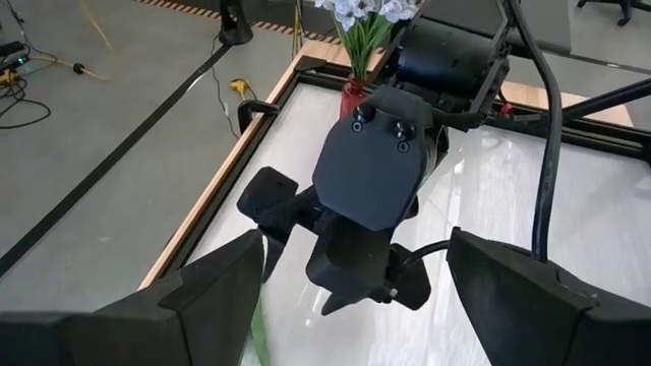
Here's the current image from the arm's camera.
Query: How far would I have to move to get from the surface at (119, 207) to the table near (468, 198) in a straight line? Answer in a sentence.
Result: I get 150.8 centimetres.
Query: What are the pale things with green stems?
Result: They are pale flowers, standing in a red vase.
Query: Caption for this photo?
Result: Robot arm over a white tabletop
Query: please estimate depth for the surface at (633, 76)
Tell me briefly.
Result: 229.2 centimetres or so.
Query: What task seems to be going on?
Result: No clear task is visible; a black robot arm is simply positioned over the table.
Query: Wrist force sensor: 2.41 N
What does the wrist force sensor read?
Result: The wrist force sensor reads 2.41 N.
